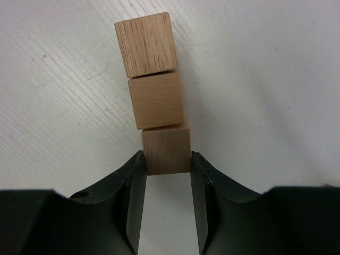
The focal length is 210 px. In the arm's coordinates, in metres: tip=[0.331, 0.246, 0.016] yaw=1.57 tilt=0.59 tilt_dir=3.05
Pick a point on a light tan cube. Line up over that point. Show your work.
Light tan cube: pixel (166, 149)
Spot straight below the gripper: (168, 155)
Offset right in the image ≈ -0.002 m
Offset up in the image ≈ 0.011 m
Image right, in the arm's axes = (cos(yaw), sin(yaw)) = (cos(1.57), sin(1.57)) = (0.001, 1.000)
Image up, in the arm's axes = (-sin(yaw), cos(yaw)) = (-1.000, 0.001)
Move = offset right × image right + offset up × image up = -0.002 × (0.001, 1.000) + 0.011 × (-1.000, 0.001) = (-0.011, -0.002) m
New position = tip + move = (0.331, 0.246) + (-0.011, -0.002) = (0.320, 0.244) m
Length of the move = √((-0.011)² + (-0.002)²) = 0.011 m
Lined up already (within 0.02 m)? 0.011 < 0.02, so yes
